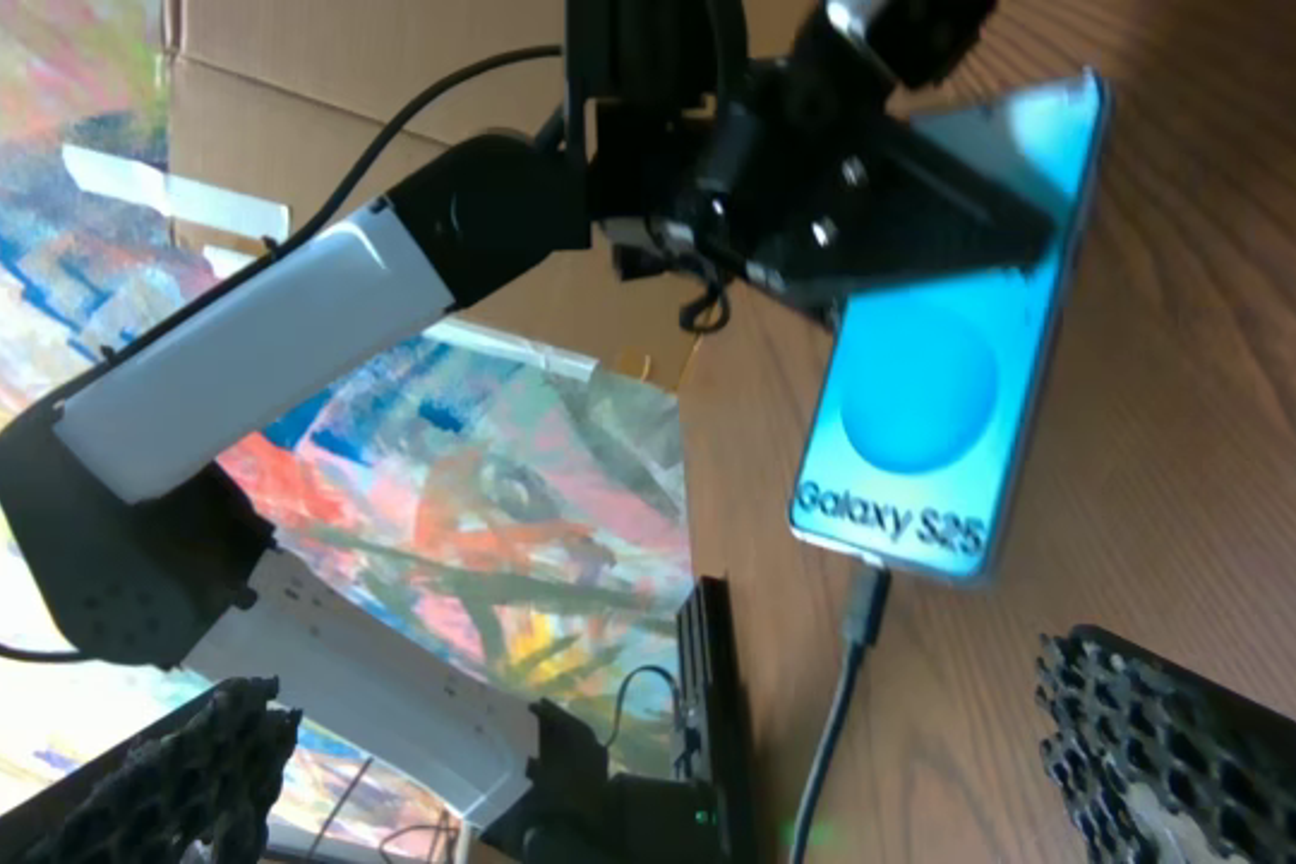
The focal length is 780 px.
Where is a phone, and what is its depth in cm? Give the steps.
Position in the image: (937, 368)
Edges: (880, 290), (1051, 336)
Span in the image = √((1051 - 880)² + (336 - 290)²) = 177 px
Actual span ≈ 5.3 cm
Depth = focal length · actual span / span in the image = 780 · 5.3 / 177 = 23.4 cm
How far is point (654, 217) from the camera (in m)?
0.310
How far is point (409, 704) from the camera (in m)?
0.415
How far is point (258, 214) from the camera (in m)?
0.851
